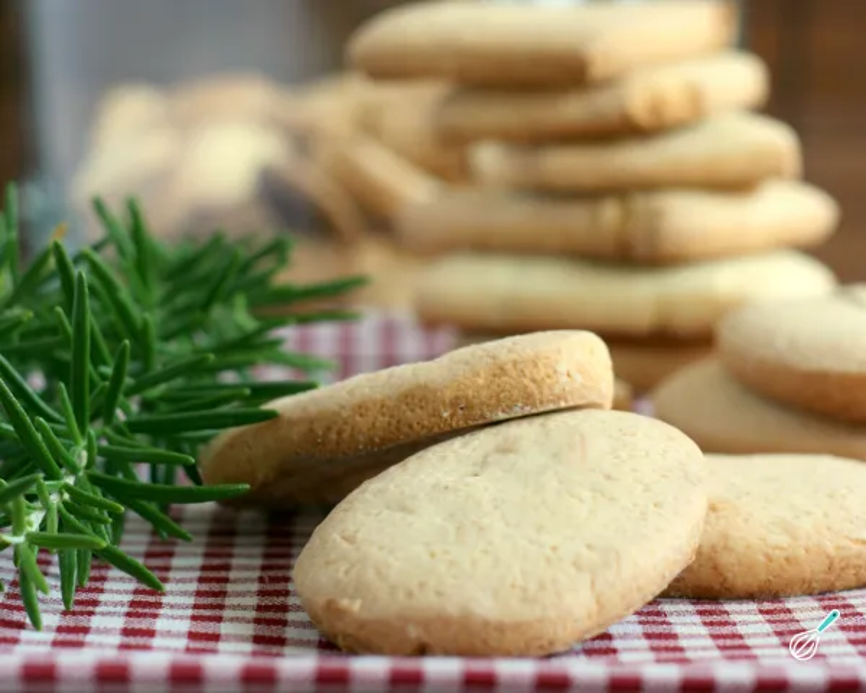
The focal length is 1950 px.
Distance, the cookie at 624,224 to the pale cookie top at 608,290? Measured point to point, the cookie at 624,224 and the pale cookie top at 608,290 are 1.0cm apart.
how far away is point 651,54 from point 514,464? Between point 514,464 and point 651,54, the distance is 11.7cm.
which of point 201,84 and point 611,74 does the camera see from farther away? In this photo, of point 201,84 and point 611,74, the more distant one is point 201,84.
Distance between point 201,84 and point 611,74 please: Point 611,74 lies at a distance from point 201,84 of about 11.4cm.
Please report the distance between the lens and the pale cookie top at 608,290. From the viewpoint of this photo, the pale cookie top at 608,290 is 28.0cm away.
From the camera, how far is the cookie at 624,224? As far as I can tell, the cookie at 624,224 is 28.2cm from the camera.
